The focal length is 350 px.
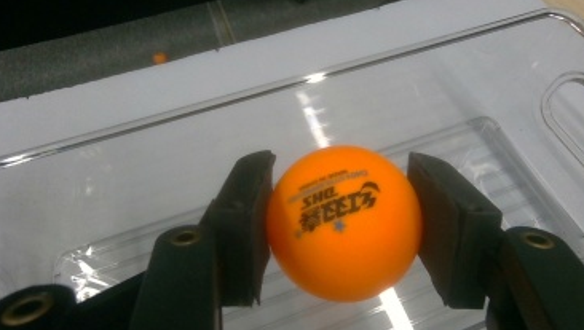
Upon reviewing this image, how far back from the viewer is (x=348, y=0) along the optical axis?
128.5cm

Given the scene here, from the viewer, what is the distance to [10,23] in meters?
1.080

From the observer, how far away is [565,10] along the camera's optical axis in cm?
27.8

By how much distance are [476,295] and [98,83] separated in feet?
0.814

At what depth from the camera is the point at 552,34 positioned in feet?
0.786

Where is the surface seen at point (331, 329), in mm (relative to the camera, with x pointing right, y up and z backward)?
(17, -72, -152)

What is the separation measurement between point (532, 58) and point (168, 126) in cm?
24.3

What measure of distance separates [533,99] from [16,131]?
1.044ft

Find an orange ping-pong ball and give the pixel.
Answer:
[345,220]

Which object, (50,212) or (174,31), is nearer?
(50,212)

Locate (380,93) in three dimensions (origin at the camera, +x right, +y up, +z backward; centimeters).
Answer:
(5.6, 4.5, -21.6)

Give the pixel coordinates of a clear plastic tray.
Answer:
(520, 107)

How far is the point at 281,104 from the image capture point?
0.216 metres

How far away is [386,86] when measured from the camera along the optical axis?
21.8 cm

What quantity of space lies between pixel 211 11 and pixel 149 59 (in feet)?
0.952

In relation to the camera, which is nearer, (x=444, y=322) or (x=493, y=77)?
(x=444, y=322)

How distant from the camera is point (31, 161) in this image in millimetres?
203

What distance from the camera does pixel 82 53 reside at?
3.834 feet

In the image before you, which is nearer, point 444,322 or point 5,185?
point 444,322
